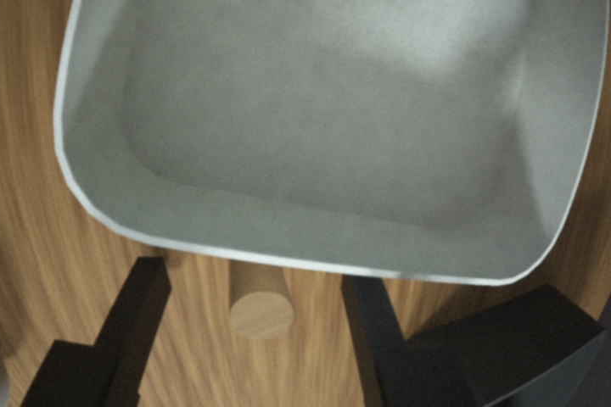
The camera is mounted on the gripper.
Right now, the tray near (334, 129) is 6.5cm from the gripper tips.
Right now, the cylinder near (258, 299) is 2.4cm from the gripper tips.
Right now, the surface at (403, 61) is 10.4cm from the gripper tips.
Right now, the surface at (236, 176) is 3.9cm from the gripper tips.
